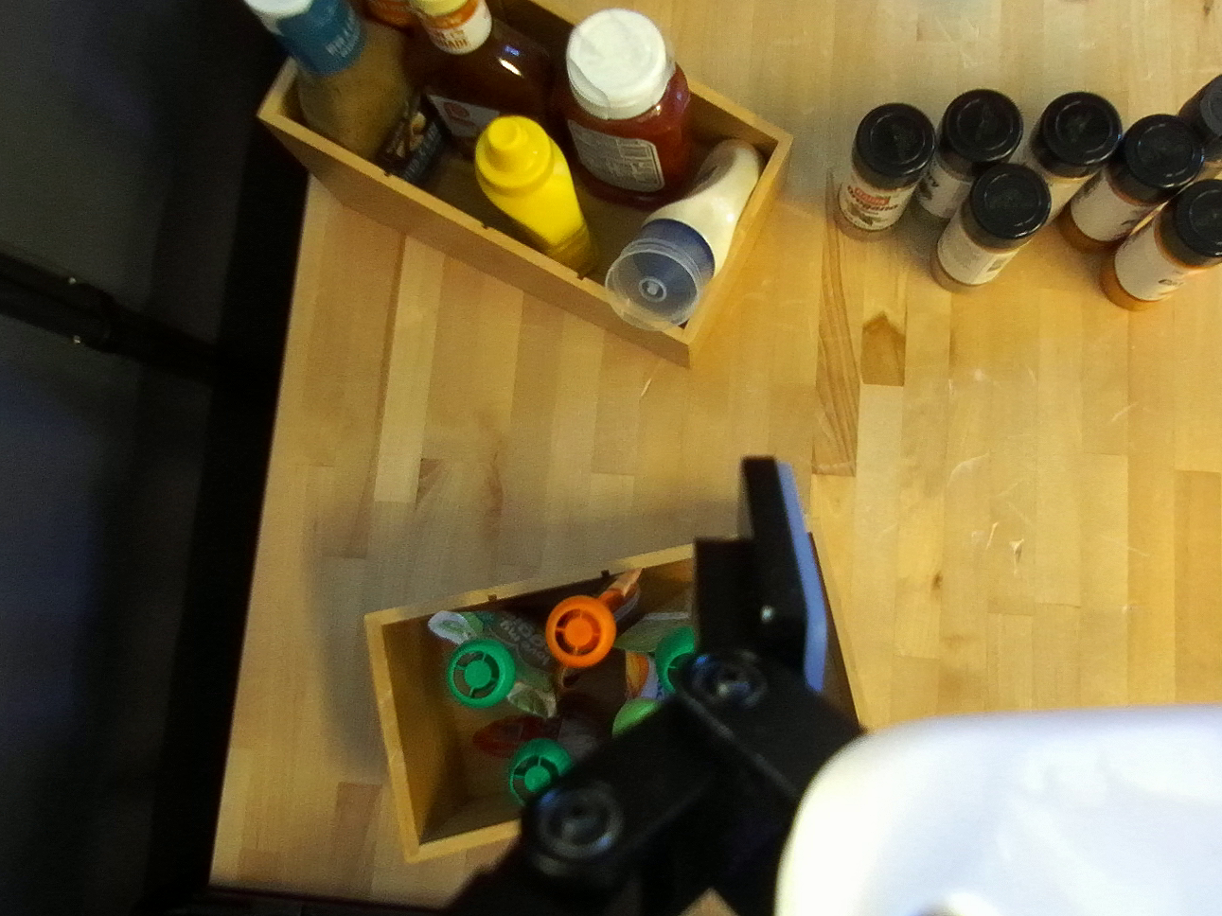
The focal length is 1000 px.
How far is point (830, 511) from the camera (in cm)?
62.9
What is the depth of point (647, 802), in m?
0.098
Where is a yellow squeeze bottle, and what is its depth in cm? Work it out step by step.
Location: (525, 179)
Edges: (512, 218), (569, 171)
Span in pixels = √((569 - 512)² + (218 - 171)²) = 74 px
Real span ≈ 4.0 cm
Distance = focal length × real span / span in pixels = 1000 × 4.0 / 74 = 54.1 cm
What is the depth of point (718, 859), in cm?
10.5
